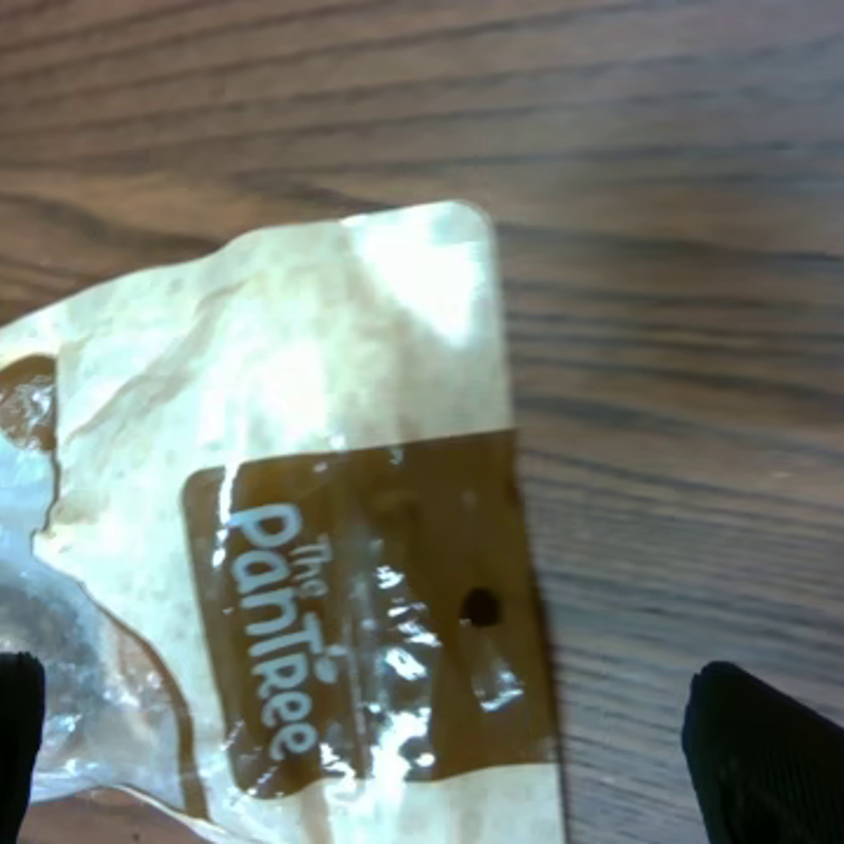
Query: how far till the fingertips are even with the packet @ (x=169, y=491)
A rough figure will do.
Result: roughly 7 centimeters
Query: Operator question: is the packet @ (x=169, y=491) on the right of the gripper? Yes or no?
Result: no
